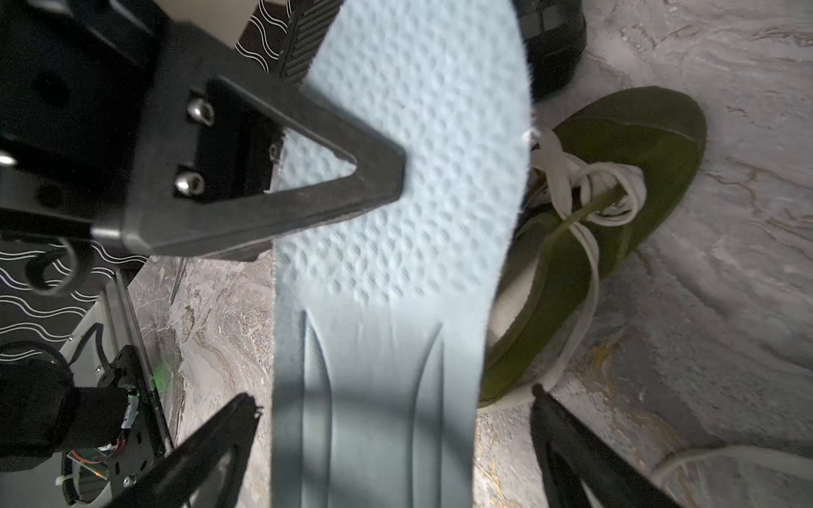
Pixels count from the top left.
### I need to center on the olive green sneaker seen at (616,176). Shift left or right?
Right.

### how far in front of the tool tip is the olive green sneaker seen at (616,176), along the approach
~7.8 cm.

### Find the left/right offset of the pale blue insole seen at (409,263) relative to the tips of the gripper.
0.4 cm right.

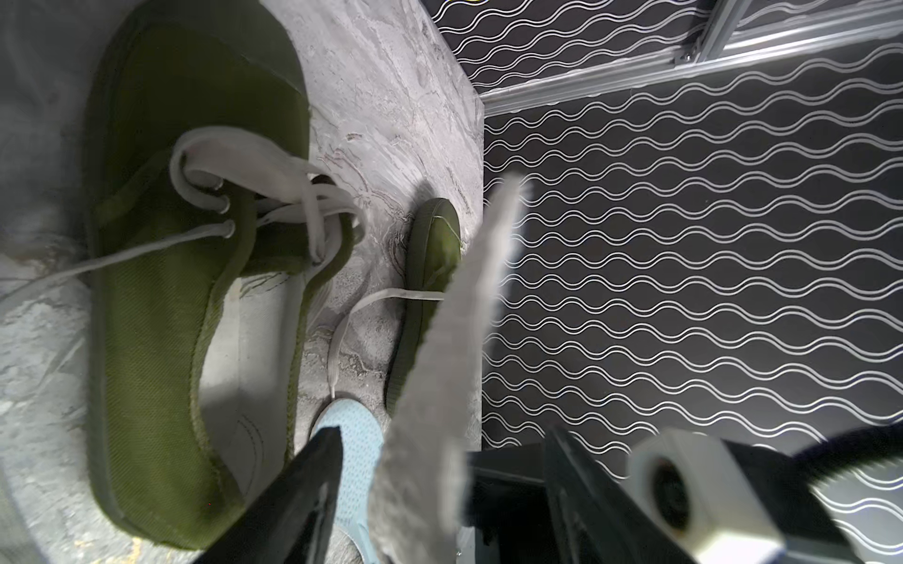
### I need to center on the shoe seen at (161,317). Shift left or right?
Left.

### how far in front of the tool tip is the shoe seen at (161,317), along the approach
~5.1 cm.

